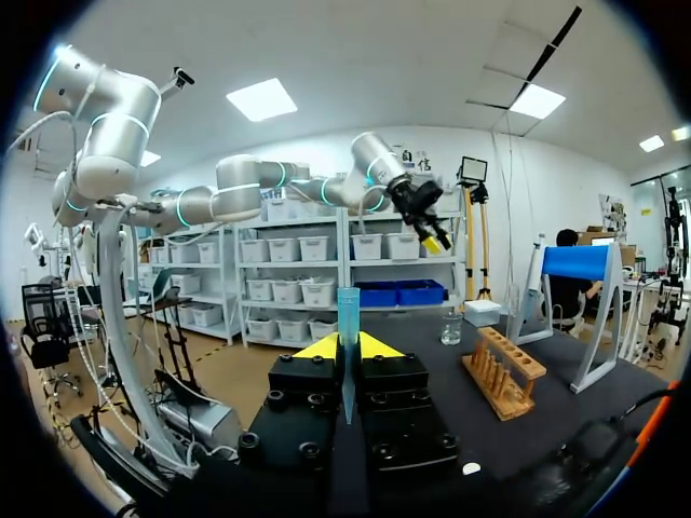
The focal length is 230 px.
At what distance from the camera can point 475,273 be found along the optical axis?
7.716 feet

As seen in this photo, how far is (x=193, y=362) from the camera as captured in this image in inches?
65.96

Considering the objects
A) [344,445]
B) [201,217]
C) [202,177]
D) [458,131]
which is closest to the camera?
[344,445]

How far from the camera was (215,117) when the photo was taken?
1.993 meters

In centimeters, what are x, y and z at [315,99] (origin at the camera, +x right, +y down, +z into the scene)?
(-36.4, -161.8, 201.5)

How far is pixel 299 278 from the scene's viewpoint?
222.3cm

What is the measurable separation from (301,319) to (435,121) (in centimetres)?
282.5

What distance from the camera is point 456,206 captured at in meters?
1.966

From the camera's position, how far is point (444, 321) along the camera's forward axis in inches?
23.14

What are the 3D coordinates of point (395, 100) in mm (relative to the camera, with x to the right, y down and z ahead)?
(494, -1636, 2041)

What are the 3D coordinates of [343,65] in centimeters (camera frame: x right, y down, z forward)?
(-5.4, -163.3, 149.8)

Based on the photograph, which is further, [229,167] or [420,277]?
[420,277]

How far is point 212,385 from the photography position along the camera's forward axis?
1347 mm

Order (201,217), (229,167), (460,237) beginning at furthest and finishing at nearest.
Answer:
1. (460,237)
2. (201,217)
3. (229,167)

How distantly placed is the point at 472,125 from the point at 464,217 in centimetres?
151.7

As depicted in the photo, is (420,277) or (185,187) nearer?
(420,277)

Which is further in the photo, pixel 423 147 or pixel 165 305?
pixel 423 147

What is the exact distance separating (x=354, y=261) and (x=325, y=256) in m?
0.292

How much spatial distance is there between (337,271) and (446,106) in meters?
2.299

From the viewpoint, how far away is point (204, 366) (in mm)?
1643

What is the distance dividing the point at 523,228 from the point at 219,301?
384.7 cm

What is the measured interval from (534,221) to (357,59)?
2.829 metres

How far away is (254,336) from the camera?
222.0cm
